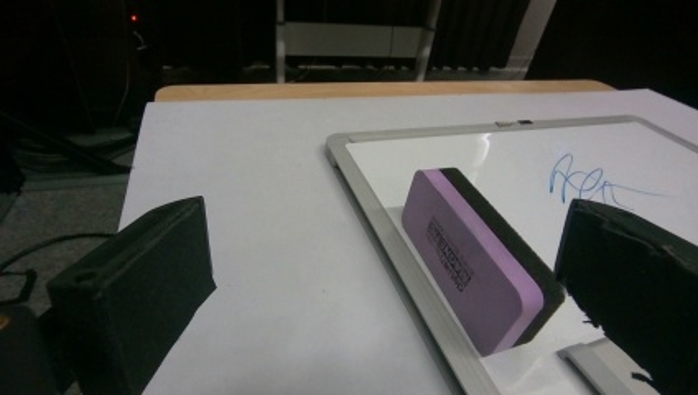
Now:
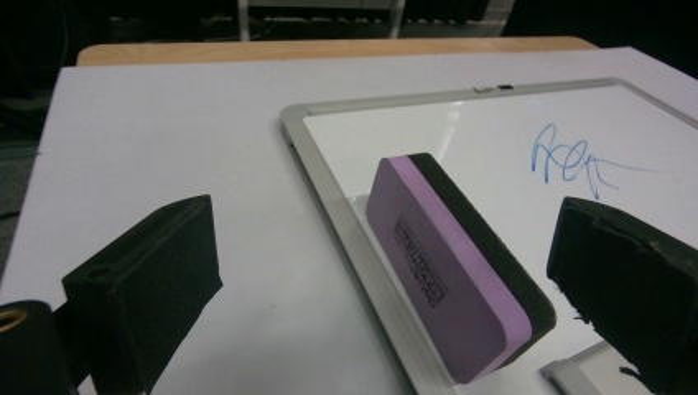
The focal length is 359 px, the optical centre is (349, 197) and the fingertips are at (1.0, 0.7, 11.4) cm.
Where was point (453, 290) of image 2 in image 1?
[477, 272]
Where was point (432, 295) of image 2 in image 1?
[460, 281]
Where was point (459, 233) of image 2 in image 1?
[482, 226]
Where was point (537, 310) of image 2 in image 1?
[548, 285]
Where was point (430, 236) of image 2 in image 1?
[458, 229]
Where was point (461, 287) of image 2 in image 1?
[484, 267]
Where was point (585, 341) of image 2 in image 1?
[596, 333]
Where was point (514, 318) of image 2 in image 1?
[528, 288]
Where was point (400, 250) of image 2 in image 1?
[432, 247]
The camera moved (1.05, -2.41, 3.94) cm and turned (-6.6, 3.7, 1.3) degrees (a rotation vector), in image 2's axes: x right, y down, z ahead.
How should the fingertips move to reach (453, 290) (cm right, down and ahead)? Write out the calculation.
Match in image 1: (477, 272)
Lens distortion: small
With the camera's turn undone = (477, 272) rotated by (6.6, -3.7, -1.3) degrees = (451, 226)
Shift in y = 226 - 290 = -64 px
Pixels from centre = 226 - 197 = 29 px
Depth = (focal length * move down - pixels from centre * move ahead) / shift = (359 * (-2.41) - 29 * 3.94) / (-64) = (-865.19 - 114.26) / (-64) = -979.45 / (-64) = 15.3 cm
Right of the camera = (x - centre x) * depth / focal length = (453 - 349) * 15.3 / 359 = 4.4 cm
Down from the camera = (y - centre y) * depth / focal length = (290 - 197) * 15.3 / 359 = 4.0 cm
Offset = (right, down, depth) - fingertips = (4.4, 4.0, 15.3) - (1.0, 0.7, 11.4) = (3.4, 3.3, 3.9) cm
Is that point where the fingertips would close? no
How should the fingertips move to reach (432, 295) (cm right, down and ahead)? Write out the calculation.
Match in image 1: (460, 281)
Lens distortion: small
With the camera's turn undone = (460, 281) rotated by (6.6, -3.7, -1.3) degrees = (435, 235)
Shift in y = 235 - 295 = -60 px
Pixels from centre = 235 - 197 = 38 px
Depth = (focal length * move down - pixels from centre * move ahead) / shift = (359 * (-2.41) - 38 * 3.94) / (-60) = (-865.19 - 149.72) / (-60) = -1014.91 / (-60) = 16.9 cm
Right of the camera = (x - centre x) * depth / focal length = (432 - 349) * 16.9 / 359 = 3.9 cm
Down from the camera = (y - centre y) * depth / focal length = (295 - 197) * 16.9 / 359 = 4.6 cm
Offset = (right, down, depth) - fingertips = (3.9, 4.6, 16.9) - (1.0, 0.7, 11.4) = (2.9, 3.9, 5.5) cm
Is that point where the fingertips would close? no
